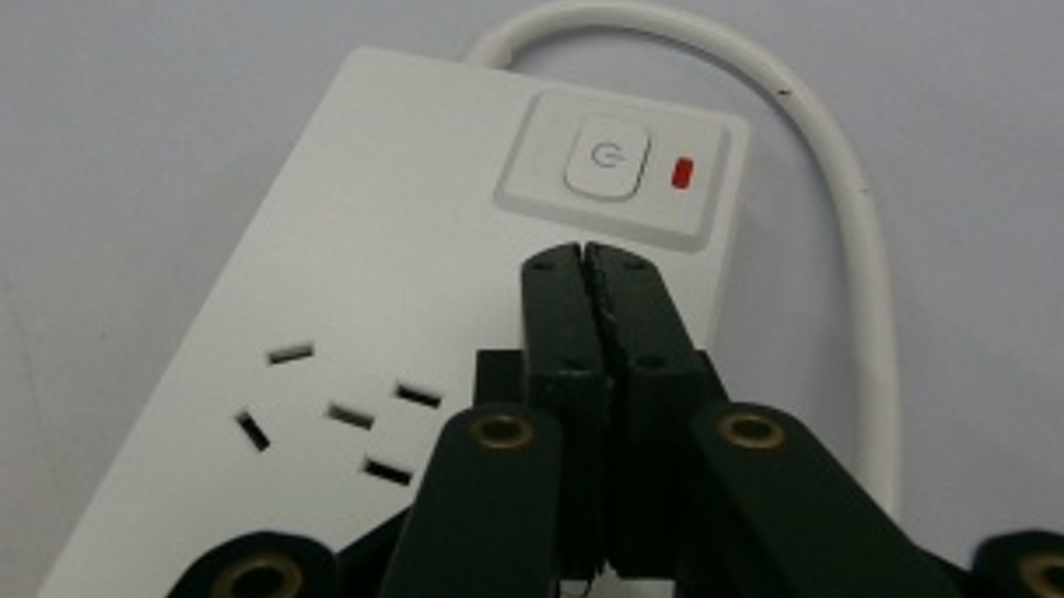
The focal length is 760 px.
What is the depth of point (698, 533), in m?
0.070
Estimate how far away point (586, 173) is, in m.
0.137
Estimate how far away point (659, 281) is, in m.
0.093
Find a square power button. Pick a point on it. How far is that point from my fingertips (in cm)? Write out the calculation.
Where the fingertips would meet: pixel (576, 302), depth ≈ 11.2 cm
Square power button: pixel (607, 162), depth ≈ 13.8 cm
Forward = object depth − fingertip depth = 13.8 − 11.2 = 2.6 cm
Right of the fingertips ≈ 0.8 cm
Down from the fingertips ≈ -2.4 cm
Straight-line distance = √(forward² + right² + down²) = √(2.6² + 0.8² + (-2.4)²) = 3.6 cm
